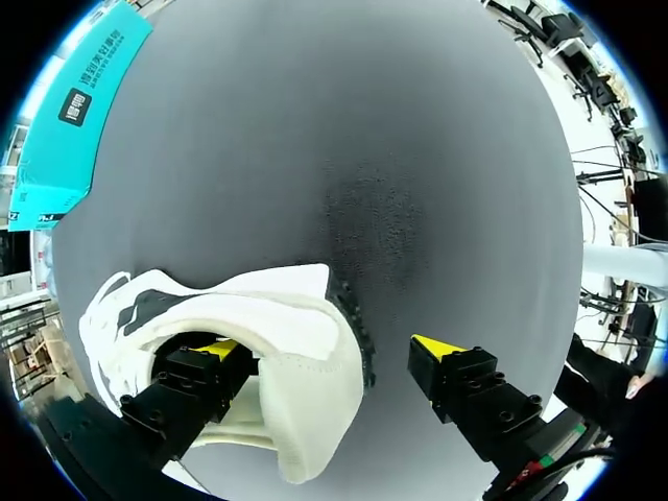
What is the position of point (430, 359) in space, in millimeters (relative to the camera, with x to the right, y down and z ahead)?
(41, 43, 77)

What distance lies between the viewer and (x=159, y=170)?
0.15m

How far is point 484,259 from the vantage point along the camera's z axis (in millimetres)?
158

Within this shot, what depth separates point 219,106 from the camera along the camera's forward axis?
0.491 ft

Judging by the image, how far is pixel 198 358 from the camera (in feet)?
0.21

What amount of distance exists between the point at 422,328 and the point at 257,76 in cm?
27.0

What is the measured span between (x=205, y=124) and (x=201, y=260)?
12.5 cm

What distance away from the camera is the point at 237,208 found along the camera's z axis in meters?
0.16

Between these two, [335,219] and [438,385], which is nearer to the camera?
[438,385]

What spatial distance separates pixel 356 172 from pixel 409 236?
0.203 feet

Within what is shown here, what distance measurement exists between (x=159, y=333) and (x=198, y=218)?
0.380 feet

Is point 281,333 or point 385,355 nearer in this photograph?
point 281,333

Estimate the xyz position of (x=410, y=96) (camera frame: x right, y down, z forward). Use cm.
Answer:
(6.9, -14.0, 14.7)

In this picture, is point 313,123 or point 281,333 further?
point 313,123

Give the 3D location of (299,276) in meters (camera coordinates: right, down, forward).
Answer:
(-0.022, 0.013, 0.147)

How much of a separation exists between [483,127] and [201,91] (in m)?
0.28

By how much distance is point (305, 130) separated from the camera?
0.15 m

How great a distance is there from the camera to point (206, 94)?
148 mm

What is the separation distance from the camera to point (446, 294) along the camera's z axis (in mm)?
161

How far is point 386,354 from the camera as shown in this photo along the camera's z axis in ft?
0.54

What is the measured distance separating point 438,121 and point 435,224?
0.09m
